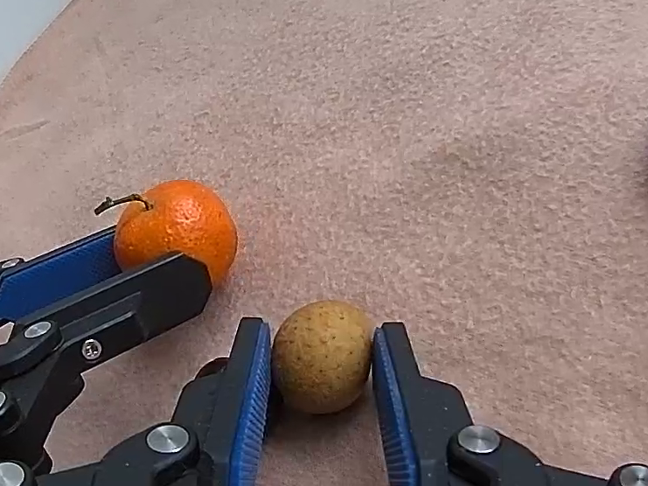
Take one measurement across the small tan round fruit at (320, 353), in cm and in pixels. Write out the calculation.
Physical size: about 2.8 cm
Endpoints: (312, 415), (328, 300)
Size in pixels = sqrt((328 - 312)^2 + (415 - 300)^2) = 116 px
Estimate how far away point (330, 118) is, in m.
0.19
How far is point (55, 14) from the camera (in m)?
0.35
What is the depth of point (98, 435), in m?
0.15
